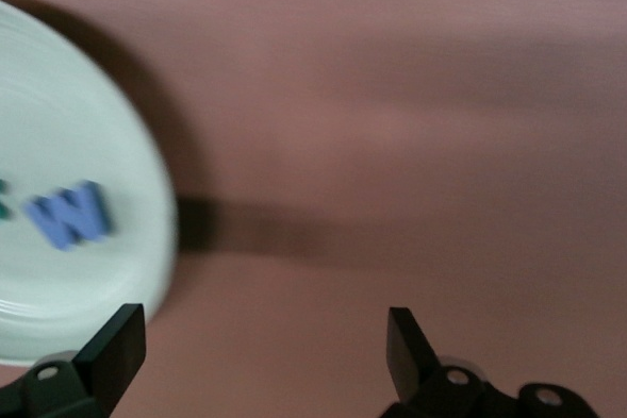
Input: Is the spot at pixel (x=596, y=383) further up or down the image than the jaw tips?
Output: Down.
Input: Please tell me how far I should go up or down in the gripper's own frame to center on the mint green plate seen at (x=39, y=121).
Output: Up: 8.3 centimeters.
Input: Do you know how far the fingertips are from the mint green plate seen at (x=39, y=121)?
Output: 15.1 centimeters.
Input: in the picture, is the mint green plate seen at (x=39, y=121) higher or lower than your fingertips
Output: Higher.
